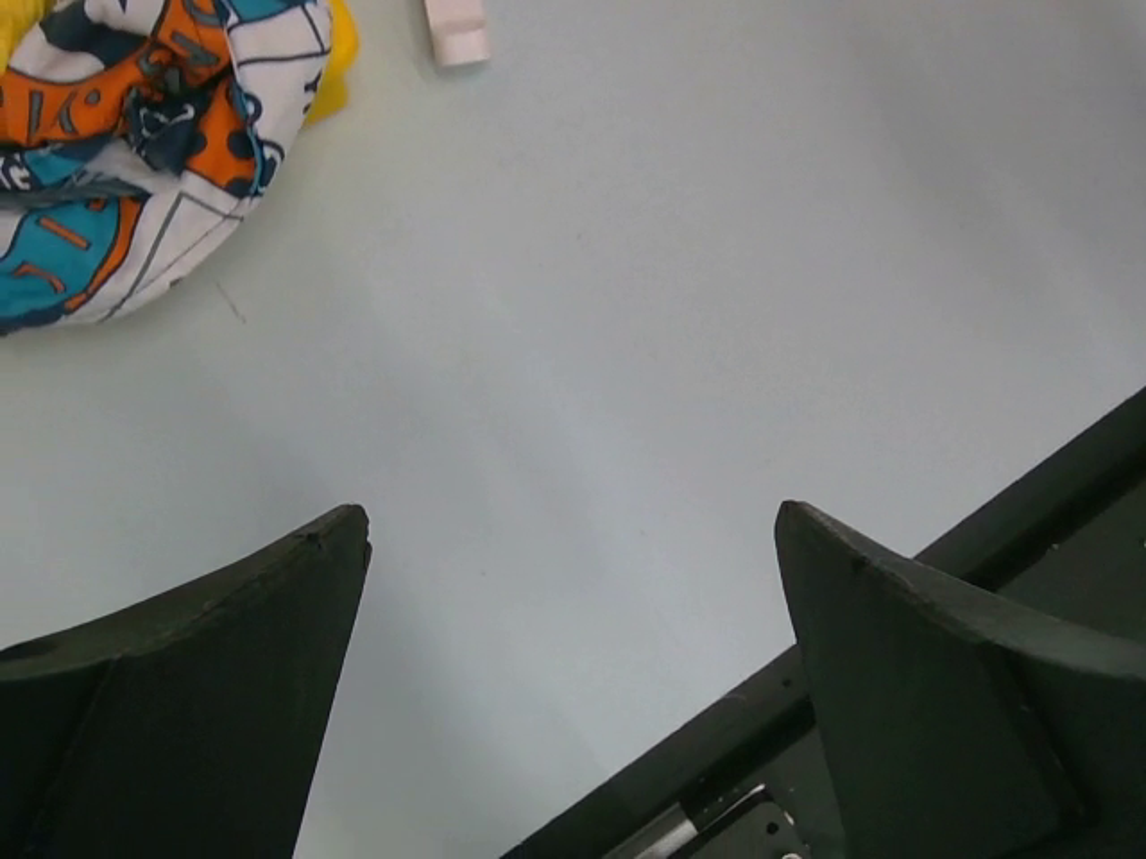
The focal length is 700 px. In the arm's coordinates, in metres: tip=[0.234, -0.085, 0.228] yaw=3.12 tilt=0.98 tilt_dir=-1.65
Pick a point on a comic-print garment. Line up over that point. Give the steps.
Comic-print garment: pixel (153, 115)
Where the gripper would land: (540, 507)
Gap right in the picture ≈ -0.163 m
Gap up in the picture ≈ 0.165 m
Picture right, in the arm's axes = (cos(yaw), sin(yaw)) = (cos(3.12), sin(3.12)) = (-1.000, 0.022)
Picture up, in the arm's axes = (-sin(yaw), cos(yaw)) = (-0.022, -1.000)
Move = gap right × picture right + gap up × picture up = -0.163 × (-1.000, 0.022) + 0.165 × (-0.022, -1.000) = (0.159, -0.169) m
Goal = tip + move = (0.234, -0.085) + (0.159, -0.169) = (0.393, -0.254) m
Distance to move = √(0.159² + (-0.169)²) = 0.232 m
Lined up already (within 0.02 m)? 0.232 ≥ 0.02, so no
